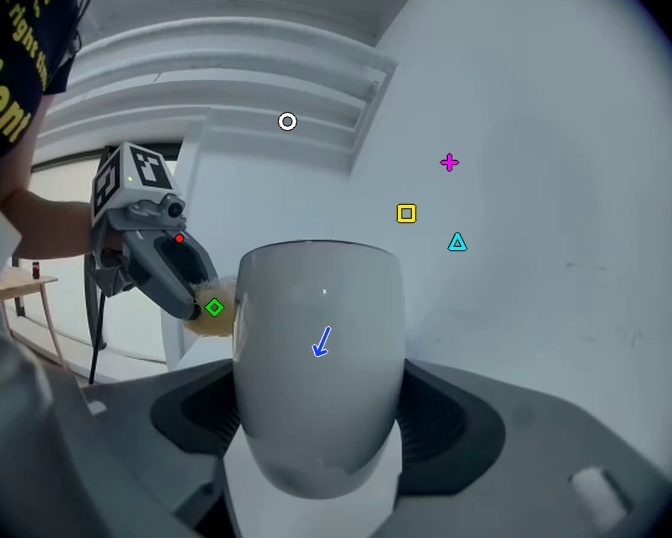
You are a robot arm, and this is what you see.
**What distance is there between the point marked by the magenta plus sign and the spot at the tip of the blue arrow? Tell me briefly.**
Approximately 59.1 centimeters.

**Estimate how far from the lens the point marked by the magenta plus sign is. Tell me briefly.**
That's 42.4 centimeters.

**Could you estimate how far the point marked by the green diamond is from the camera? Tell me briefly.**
About 12.6 centimeters from the camera.

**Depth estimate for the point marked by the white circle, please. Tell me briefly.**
Depth: 97.7 centimeters.

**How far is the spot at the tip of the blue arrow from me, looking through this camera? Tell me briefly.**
Somewhere near 4.1 centimeters.

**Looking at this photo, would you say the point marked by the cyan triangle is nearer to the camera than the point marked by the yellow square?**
yep

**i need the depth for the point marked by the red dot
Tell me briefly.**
Maybe 16.6 centimeters.

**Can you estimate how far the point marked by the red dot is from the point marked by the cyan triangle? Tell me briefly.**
Close to 53.8 centimeters.

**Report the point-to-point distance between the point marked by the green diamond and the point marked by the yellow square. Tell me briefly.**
62.4 centimeters or so.

